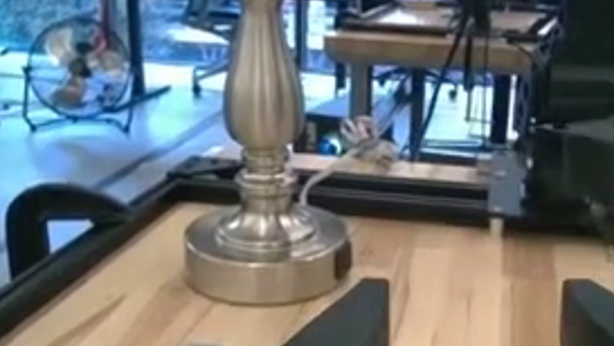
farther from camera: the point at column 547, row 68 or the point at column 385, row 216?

The point at column 385, row 216.

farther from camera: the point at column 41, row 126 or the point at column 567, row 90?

The point at column 41, row 126.

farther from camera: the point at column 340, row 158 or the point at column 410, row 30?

The point at column 410, row 30.

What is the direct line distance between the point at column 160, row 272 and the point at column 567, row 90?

14.5 in.

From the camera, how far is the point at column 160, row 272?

23.2 in.

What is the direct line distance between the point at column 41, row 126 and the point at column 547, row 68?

161.8 in.

